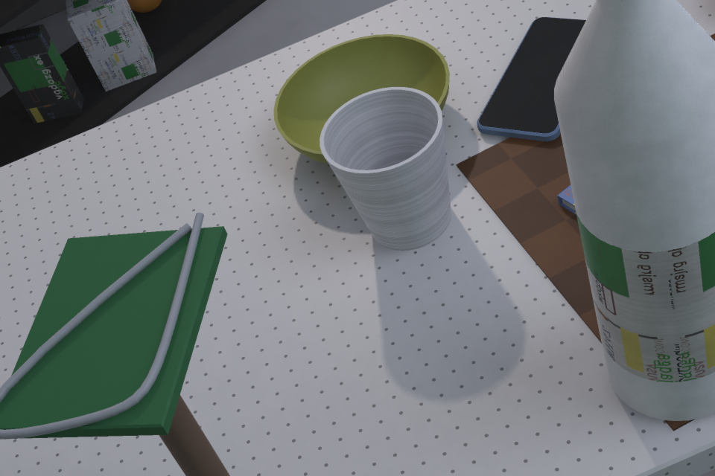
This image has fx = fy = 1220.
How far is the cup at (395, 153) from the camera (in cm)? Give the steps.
True span ≈ 11.8 cm
Edges: (359, 95), (443, 232)
Span in pixels = √((443 - 359)² + (232 - 95)²) = 161 px
Distance from the camera = focal length × true span / span in pixels = 1220 × 11.8 / 161 = 89.4 cm
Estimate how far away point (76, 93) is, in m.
2.186
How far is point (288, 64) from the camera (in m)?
1.099
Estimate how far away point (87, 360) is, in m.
0.571
